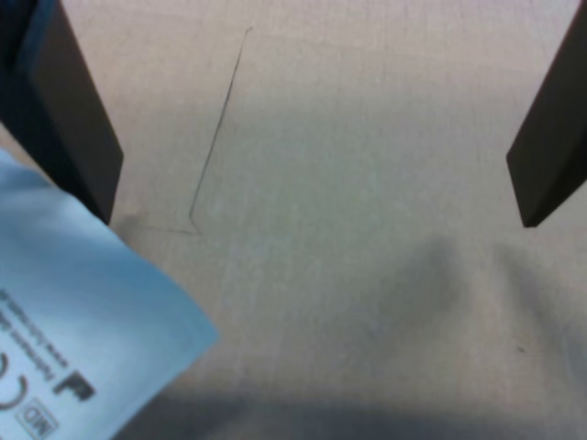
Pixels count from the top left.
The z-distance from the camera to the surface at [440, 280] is 12 centimeters.
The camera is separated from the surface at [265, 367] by 11 centimeters.
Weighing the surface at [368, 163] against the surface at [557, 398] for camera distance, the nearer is the surface at [557, 398].
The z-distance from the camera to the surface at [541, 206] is 11 centimeters.
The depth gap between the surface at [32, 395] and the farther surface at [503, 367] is 4 centimeters.
